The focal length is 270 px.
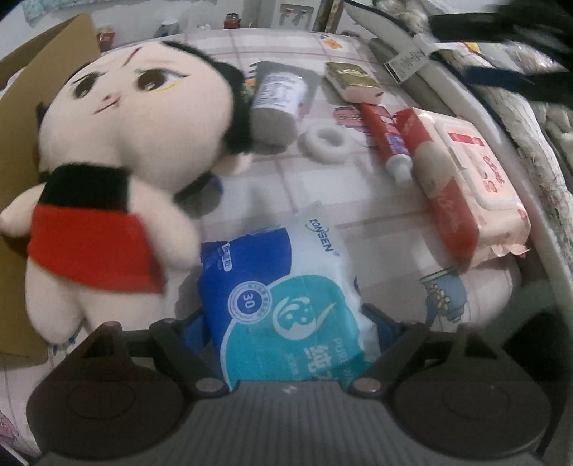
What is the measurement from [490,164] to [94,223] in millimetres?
331

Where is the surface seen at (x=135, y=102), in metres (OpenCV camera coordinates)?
(-0.074, -0.068, 0.102)

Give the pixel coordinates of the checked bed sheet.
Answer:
(314, 197)

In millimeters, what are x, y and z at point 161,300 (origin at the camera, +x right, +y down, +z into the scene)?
(-78, 36, 150)

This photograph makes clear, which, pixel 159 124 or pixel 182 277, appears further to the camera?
pixel 182 277

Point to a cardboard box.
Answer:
(21, 143)

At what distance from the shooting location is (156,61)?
113mm

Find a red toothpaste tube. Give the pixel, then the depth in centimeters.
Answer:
(386, 140), 24.3 centimeters

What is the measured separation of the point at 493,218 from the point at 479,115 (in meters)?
0.156

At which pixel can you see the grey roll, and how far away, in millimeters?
(275, 104), 191 millimeters

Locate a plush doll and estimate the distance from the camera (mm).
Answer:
(118, 154), 102 mm

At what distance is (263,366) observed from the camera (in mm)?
102

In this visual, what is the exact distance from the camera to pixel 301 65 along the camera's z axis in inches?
12.39

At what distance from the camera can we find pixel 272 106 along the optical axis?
19.0 cm

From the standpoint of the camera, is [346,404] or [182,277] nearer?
[346,404]

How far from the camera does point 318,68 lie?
0.318 metres

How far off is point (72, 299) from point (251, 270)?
96mm

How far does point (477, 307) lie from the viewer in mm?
195

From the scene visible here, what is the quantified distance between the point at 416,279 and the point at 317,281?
0.402 ft

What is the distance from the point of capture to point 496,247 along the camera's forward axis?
0.633 feet

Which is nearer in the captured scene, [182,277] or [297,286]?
[297,286]

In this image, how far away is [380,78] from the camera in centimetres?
34.4

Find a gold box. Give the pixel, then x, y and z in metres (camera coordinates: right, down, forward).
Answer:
(354, 81), at (0.079, -0.193, 0.271)
